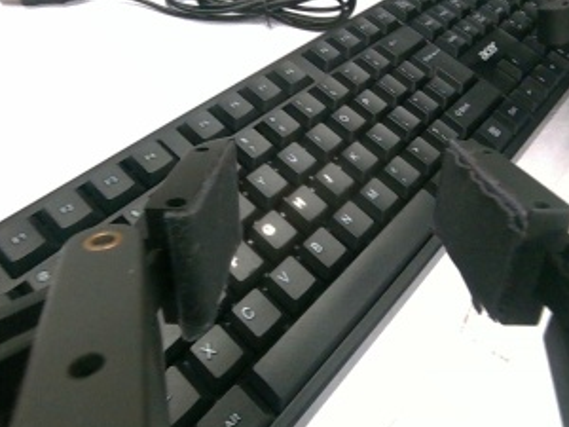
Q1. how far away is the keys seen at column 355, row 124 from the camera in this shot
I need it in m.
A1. 0.200 m

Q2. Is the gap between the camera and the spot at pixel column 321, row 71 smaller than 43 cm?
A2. yes

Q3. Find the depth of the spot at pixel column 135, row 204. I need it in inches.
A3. 6.6 in

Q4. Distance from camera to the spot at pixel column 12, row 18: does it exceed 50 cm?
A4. no

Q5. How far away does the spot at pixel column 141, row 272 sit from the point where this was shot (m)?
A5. 0.071 m

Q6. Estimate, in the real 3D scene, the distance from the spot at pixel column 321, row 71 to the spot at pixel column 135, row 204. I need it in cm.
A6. 12.3 cm

